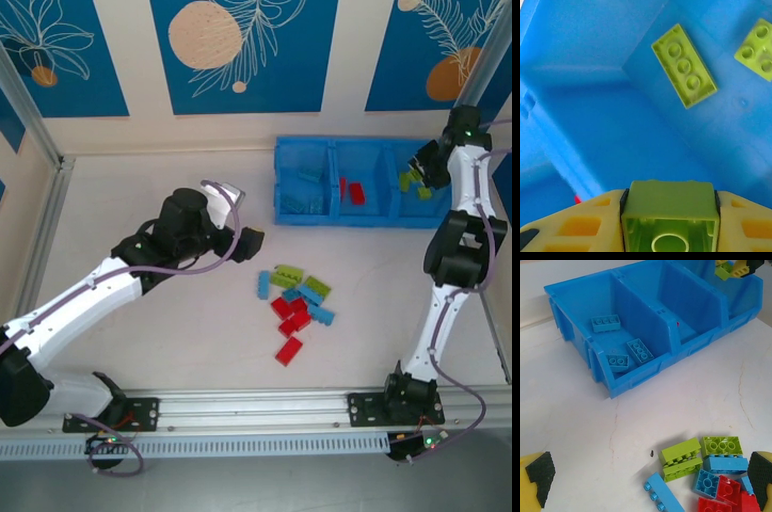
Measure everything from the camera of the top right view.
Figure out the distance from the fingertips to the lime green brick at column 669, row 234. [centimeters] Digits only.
1.5

